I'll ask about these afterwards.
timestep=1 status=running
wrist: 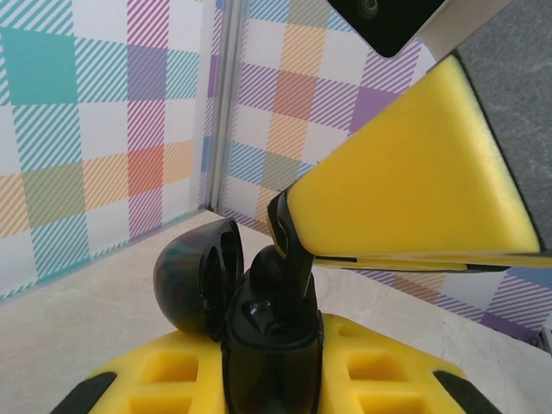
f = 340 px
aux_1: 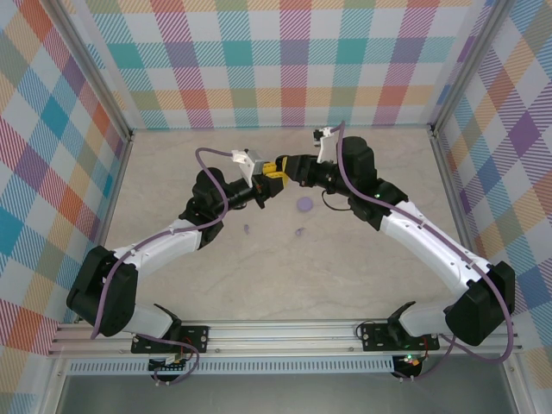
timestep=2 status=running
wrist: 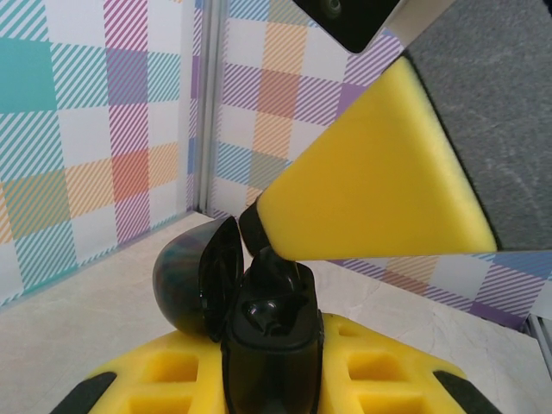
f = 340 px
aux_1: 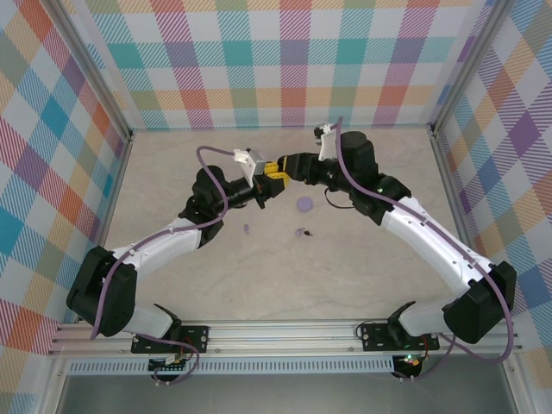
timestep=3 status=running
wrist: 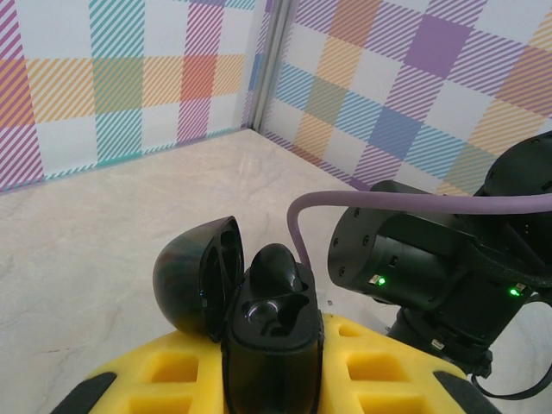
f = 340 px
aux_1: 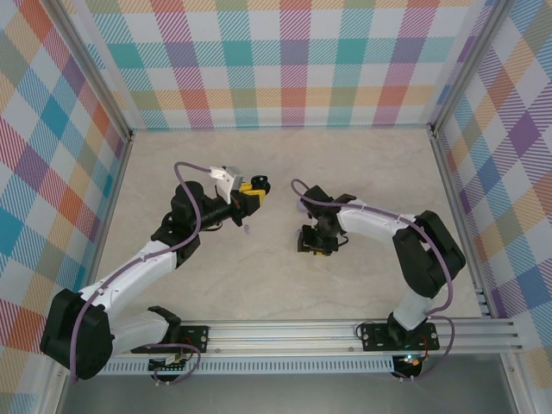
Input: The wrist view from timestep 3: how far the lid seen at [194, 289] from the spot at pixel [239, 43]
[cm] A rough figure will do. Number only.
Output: 76
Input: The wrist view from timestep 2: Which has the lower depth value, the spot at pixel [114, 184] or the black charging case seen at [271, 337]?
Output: black charging case seen at [271, 337]
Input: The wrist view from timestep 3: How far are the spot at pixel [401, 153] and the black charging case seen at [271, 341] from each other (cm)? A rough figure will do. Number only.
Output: 73
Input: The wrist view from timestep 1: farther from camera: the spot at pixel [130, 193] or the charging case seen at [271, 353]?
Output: spot at pixel [130, 193]
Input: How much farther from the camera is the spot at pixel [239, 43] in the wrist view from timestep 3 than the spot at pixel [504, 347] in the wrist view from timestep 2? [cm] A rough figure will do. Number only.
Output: 19
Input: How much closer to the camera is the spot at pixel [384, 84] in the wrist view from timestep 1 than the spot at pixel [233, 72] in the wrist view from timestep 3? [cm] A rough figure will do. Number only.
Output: 13
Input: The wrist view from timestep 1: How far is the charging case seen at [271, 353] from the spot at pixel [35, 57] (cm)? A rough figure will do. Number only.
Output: 52
